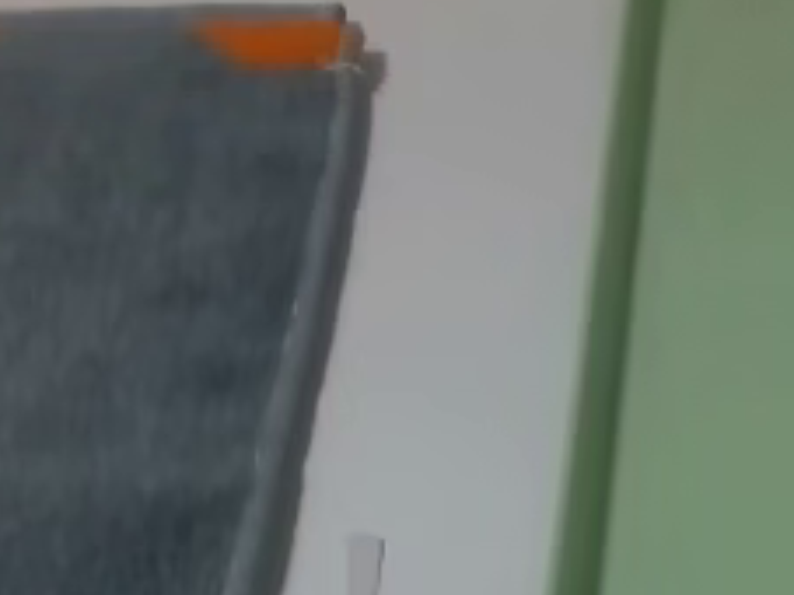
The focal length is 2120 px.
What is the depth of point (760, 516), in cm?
49.1
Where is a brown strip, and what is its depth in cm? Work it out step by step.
Pixel: (264, 43)
Endpoints: (208, 43), (341, 43)
Span in pixels = 341 - 208 = 133 px
Real span ≈ 3.8 cm
Distance from the camera = focal length * real span / span in pixels = 2120 * 3.8 / 133 = 60.6 cm
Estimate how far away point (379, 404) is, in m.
0.521
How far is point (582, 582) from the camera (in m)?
0.478
